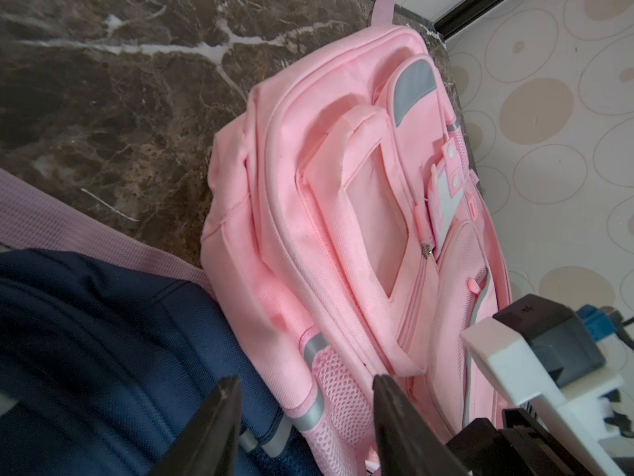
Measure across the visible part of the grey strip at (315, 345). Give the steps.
Real size: about 1.4 cm
Edge pixels: (305, 360), (323, 336)
Size in the image = sqrt((323 - 305)^2 + (360 - 336)^2) = 30 px
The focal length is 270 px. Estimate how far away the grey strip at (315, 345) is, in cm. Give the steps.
Depth = focal length * real size / size in the image = 270 * 1.4 / 30 = 12.6 cm
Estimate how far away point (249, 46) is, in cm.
20.9
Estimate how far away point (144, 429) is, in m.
0.10
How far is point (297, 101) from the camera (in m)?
0.14
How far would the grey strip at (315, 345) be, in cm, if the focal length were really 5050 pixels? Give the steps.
Depth = focal length * real size / size in the image = 5050 * 1.4 / 30 = 235.7 cm
